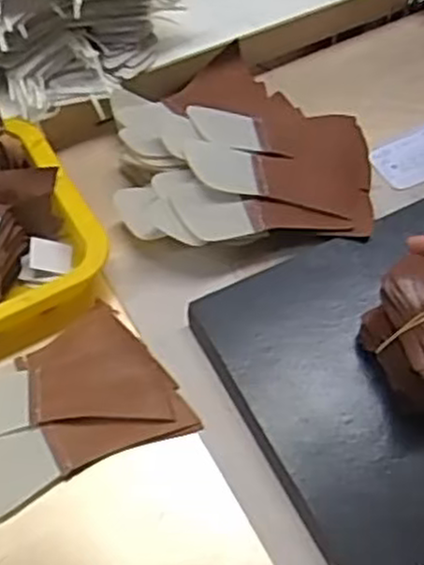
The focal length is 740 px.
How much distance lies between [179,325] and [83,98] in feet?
0.79

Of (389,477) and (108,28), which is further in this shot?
(108,28)

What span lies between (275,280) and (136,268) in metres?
0.12

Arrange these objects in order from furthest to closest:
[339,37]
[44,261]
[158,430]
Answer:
[339,37] > [44,261] > [158,430]

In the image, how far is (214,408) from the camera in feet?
1.80

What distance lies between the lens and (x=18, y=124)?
2.191ft

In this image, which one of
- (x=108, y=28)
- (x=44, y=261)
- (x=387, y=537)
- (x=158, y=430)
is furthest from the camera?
(x=108, y=28)

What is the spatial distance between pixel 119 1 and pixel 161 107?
0.10 m

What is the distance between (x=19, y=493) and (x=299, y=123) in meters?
0.40

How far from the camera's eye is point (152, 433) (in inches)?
21.09

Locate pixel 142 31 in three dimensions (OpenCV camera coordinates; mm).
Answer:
(-64, -233, 706)

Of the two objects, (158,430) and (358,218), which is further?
(358,218)

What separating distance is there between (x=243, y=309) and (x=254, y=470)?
12.3cm

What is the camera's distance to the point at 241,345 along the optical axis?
1.804ft

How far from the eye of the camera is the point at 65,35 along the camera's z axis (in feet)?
2.23

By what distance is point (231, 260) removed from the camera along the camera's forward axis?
619 mm

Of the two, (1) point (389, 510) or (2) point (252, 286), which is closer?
(1) point (389, 510)

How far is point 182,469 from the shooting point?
0.53m

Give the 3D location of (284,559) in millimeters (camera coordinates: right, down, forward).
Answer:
(49, 186, 488)

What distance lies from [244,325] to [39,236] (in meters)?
0.19

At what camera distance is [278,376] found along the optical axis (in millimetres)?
539

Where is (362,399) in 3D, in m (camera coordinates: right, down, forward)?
(0.109, 0.085, 0.528)

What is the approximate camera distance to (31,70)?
2.234 ft
